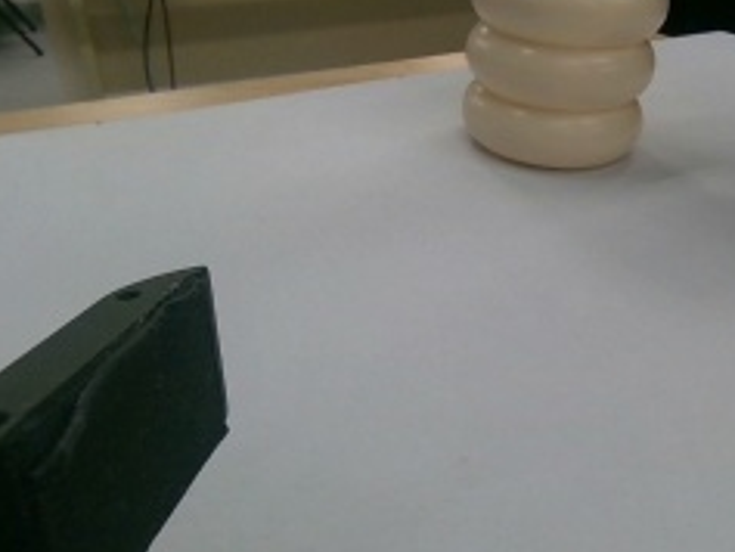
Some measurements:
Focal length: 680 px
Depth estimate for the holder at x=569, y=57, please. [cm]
32.0 cm

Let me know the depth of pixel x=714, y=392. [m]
0.208 m

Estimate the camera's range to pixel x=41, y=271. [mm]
275 mm

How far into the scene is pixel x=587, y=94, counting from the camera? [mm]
326 mm

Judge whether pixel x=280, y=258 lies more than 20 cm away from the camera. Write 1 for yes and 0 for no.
1

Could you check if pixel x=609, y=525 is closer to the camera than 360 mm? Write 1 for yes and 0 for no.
1

